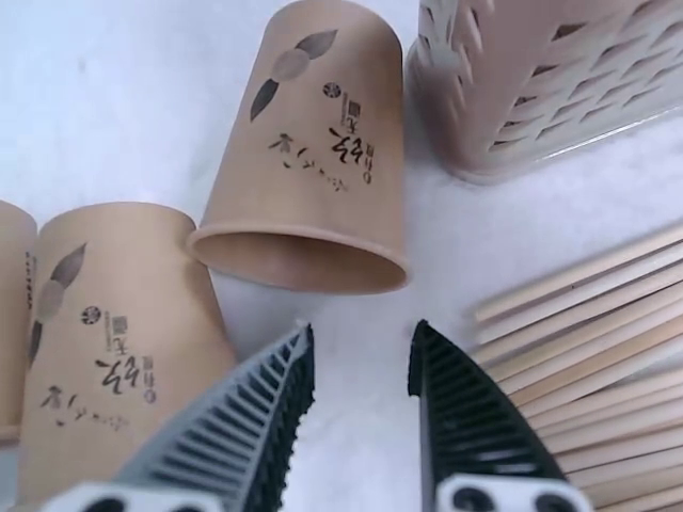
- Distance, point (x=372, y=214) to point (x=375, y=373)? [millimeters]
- 76 millimeters
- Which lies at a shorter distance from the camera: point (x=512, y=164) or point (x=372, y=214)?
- point (x=372, y=214)
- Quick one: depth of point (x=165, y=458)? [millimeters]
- 83 millimeters
